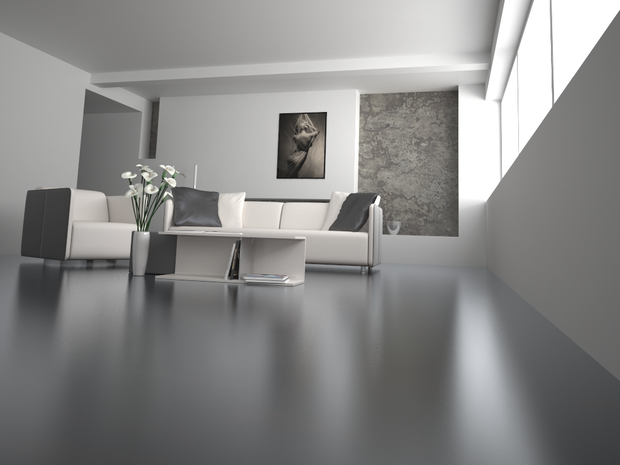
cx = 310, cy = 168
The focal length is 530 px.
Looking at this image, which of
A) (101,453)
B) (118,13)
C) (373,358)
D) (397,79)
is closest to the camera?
(101,453)

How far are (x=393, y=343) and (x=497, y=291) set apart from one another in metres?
2.16

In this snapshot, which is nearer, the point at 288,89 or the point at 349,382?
the point at 349,382

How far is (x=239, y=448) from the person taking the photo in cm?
78

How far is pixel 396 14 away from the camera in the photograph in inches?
205

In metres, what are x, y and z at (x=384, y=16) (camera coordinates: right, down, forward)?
(0.74, -1.50, 5.27)

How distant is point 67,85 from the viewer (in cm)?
709

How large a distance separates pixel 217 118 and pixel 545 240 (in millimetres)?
6653

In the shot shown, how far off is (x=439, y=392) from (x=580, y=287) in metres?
0.80

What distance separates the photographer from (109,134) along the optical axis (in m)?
8.89

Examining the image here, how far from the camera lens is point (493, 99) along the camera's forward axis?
7277 millimetres

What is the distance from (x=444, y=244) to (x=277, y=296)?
491 centimetres

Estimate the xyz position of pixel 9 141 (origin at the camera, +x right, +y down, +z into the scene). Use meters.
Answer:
(-3.48, -0.31, 6.17)

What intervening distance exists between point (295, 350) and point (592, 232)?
0.91 metres

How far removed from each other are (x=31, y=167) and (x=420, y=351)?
6.22m

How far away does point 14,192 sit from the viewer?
6236 mm

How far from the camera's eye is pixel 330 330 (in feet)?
5.97

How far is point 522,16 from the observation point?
4586 millimetres

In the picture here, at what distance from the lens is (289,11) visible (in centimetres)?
522

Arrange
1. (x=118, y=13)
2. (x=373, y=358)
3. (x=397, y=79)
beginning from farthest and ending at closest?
(x=397, y=79) → (x=118, y=13) → (x=373, y=358)

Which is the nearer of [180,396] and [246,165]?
[180,396]

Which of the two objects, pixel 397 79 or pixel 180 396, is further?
pixel 397 79

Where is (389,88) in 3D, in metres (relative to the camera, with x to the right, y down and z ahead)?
(1.16, -1.16, 7.77)
